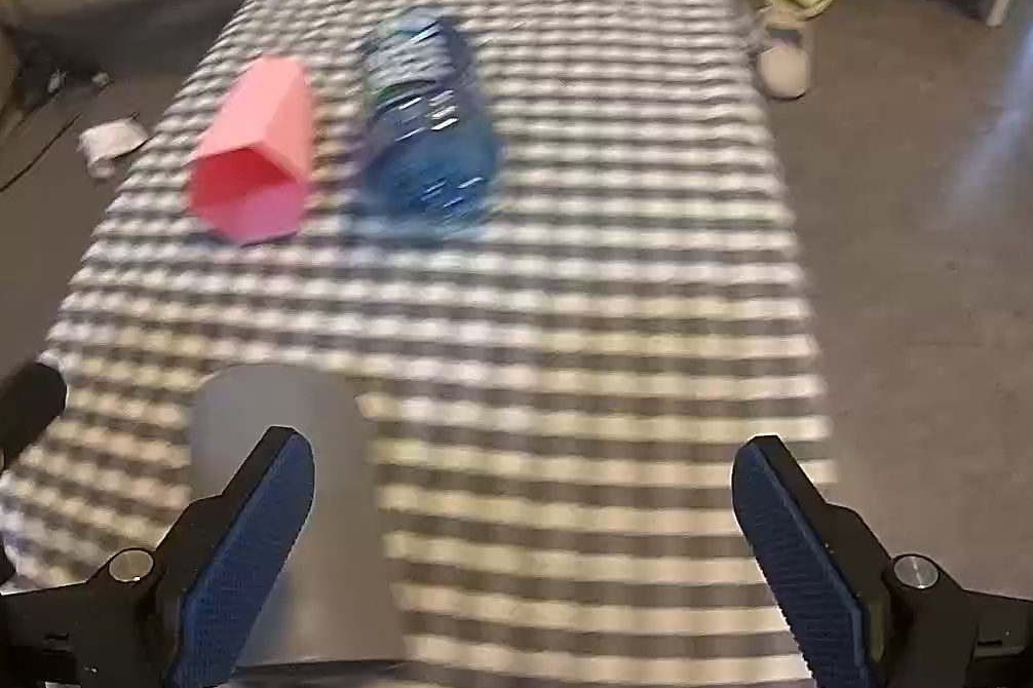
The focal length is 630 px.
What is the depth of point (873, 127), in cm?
105.4
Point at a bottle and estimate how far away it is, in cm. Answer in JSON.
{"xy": [431, 150], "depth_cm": 27.1}
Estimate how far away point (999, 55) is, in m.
1.190
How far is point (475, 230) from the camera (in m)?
0.307
